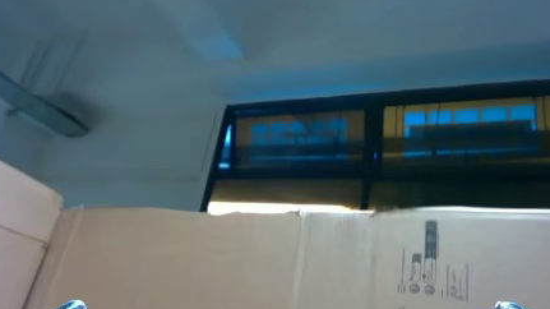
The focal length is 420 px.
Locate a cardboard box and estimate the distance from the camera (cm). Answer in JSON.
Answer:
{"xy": [305, 303], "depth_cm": 71.9}

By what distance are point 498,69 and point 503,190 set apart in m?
0.70

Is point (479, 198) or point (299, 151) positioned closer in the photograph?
point (479, 198)

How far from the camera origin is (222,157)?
306.8 cm

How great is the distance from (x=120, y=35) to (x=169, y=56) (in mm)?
334

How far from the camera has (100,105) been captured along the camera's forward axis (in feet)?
11.72

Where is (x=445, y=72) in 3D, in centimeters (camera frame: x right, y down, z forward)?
(101.9, -48.8, 244.9)

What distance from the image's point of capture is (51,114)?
11.624 ft

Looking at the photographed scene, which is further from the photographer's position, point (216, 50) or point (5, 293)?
point (216, 50)

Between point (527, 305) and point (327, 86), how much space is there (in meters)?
2.31

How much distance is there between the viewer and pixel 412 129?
257.2cm

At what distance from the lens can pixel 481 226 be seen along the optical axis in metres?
0.66

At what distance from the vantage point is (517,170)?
2.21 metres

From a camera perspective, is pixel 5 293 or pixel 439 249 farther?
pixel 5 293

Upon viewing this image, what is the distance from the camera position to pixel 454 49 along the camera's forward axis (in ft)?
7.49

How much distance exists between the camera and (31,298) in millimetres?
1004

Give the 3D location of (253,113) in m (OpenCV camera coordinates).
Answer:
(-0.159, -0.307, 3.137)

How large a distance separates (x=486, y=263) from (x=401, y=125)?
81.46 inches
